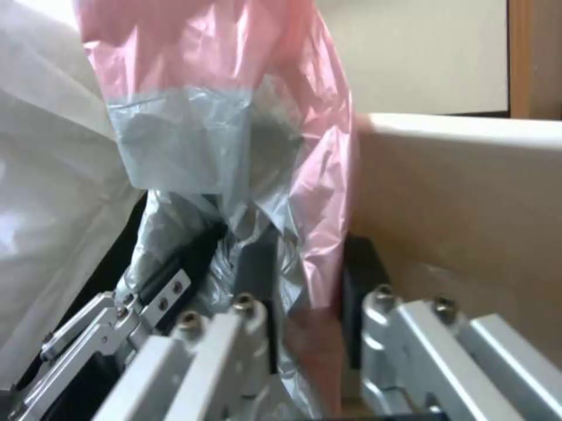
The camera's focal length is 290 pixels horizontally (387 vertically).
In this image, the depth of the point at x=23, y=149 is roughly 12 in.
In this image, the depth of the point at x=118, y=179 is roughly 16 in.
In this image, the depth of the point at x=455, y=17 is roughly 9 in.
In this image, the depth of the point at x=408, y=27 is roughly 10 in.
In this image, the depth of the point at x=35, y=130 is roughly 12 in.
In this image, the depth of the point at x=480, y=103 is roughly 11 in.
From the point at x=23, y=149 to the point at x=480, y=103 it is 19 in.
